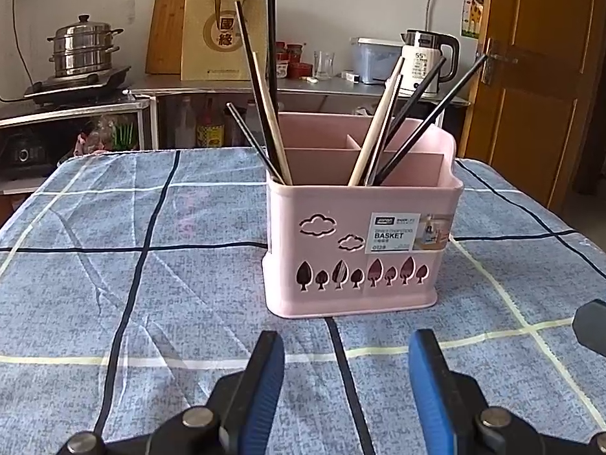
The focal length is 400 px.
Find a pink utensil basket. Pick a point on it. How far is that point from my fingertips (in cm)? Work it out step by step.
Where the fingertips would meet: at (343, 342), depth ≈ 13.1 cm
Pink utensil basket: at (344, 250), depth ≈ 29.3 cm
Ahead = object depth - fingertip depth = 29.3 - 13.1 = 16.2 cm
Right of the fingertips ≈ 0.0 cm
Down from the fingertips ≈ -2.6 cm
Total distance = √(ahead² + right² + down²) = √(16.2² + 0.0² + (-2.6)²) = 16.4 cm
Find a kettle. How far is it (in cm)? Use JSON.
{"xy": [423, 45], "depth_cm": 123.9}
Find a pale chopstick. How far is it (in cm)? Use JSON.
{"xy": [362, 159], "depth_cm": 26.9}
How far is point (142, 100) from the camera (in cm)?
106.5
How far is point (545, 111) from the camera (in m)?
1.528
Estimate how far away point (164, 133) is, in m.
1.344
